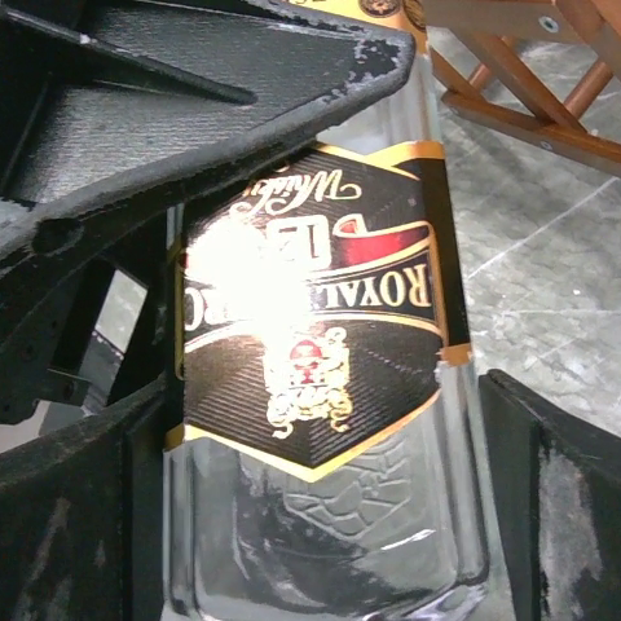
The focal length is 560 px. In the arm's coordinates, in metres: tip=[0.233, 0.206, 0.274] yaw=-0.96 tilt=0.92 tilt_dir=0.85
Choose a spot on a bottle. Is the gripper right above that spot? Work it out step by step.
Bottle: pixel (333, 520)
Spot straight below the gripper: (342, 378)
Error right in the image ≈ 0.013 m
Error up in the image ≈ -0.021 m
Image right, in the arm's axes = (cos(yaw), sin(yaw)) = (cos(-0.96), sin(-0.96)) = (0.574, -0.819)
Image up, in the arm's axes = (-sin(yaw), cos(yaw)) = (0.819, 0.574)
Move = error right × image right + error up × image up = 0.013 × (0.574, -0.819) + (-0.021) × (0.819, 0.574) = (-0.010, -0.023) m
Goal = tip + move = (0.233, 0.206) + (-0.010, -0.023) = (0.223, 0.183) m
Length of the move = √((-0.010)² + (-0.023)²) = 0.025 m
Lined up (within 0.02 m)? 0.025 ≥ 0.02, so no
